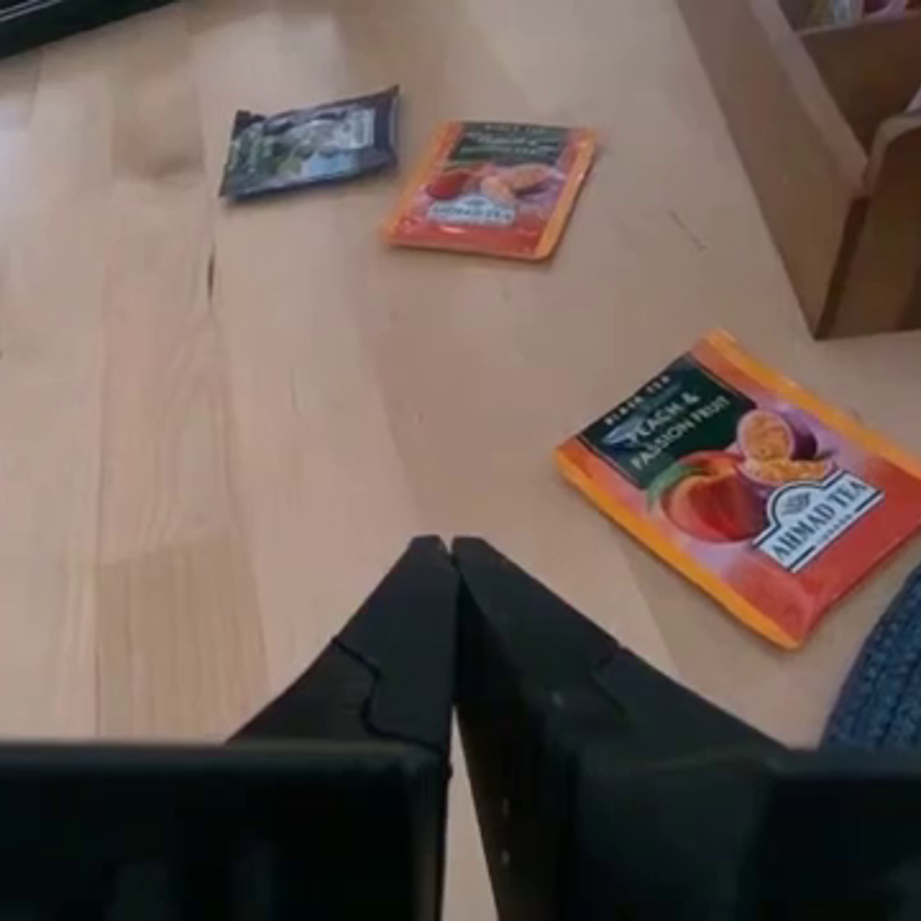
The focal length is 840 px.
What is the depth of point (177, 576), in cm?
23.2
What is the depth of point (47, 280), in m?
0.345
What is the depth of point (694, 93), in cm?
32.2
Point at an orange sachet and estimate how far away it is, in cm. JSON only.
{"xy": [730, 469], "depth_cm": 21.0}
